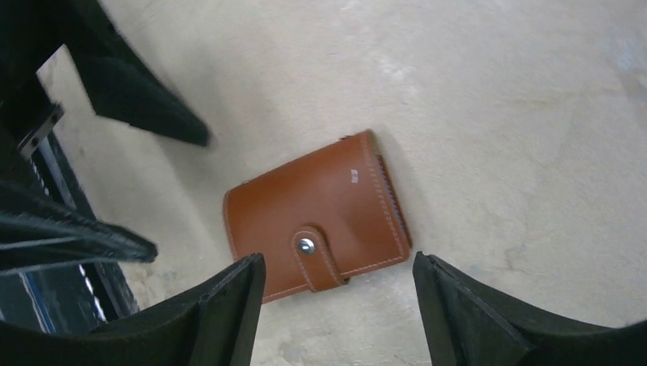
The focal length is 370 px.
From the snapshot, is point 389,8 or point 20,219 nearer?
point 20,219

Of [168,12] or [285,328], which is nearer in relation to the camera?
[285,328]

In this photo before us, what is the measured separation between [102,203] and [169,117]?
0.13 meters

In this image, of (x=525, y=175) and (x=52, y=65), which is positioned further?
(x=52, y=65)

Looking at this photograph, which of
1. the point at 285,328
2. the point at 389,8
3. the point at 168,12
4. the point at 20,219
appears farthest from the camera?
the point at 168,12

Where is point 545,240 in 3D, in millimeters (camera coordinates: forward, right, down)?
(186, 115, 30)

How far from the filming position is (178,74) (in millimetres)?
279

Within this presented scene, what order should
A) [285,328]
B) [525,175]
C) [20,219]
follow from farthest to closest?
[285,328], [525,175], [20,219]

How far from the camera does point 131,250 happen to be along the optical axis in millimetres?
197

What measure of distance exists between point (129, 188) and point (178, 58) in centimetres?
11.0

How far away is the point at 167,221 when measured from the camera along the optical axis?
28.8cm

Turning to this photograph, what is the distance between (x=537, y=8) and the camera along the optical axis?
0.602 ft

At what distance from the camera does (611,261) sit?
174 millimetres

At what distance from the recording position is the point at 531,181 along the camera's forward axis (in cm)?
18.8

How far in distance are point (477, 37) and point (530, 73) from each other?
0.112ft

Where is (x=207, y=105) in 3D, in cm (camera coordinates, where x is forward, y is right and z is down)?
(26.9, -8.2, -5.5)

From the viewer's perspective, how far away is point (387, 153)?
0.714 ft

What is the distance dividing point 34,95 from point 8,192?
0.297ft

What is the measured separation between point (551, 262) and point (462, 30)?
0.13 m

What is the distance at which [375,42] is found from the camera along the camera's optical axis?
218 mm

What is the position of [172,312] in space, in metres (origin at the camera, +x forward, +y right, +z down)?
(0.084, -0.033, 0.029)

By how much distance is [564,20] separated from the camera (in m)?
0.18

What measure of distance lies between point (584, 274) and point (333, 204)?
133 mm
